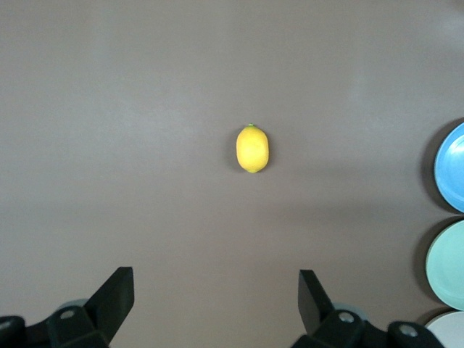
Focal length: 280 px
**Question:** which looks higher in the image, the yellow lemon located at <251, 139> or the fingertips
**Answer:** the yellow lemon located at <251, 139>

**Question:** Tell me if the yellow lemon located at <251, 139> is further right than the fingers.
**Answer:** yes

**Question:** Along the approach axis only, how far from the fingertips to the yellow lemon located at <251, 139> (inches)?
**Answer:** 14.4 inches

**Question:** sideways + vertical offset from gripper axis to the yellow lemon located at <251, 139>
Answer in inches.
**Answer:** right 1.7 inches and up 3.9 inches

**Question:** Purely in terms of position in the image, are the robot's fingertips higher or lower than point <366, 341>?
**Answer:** higher

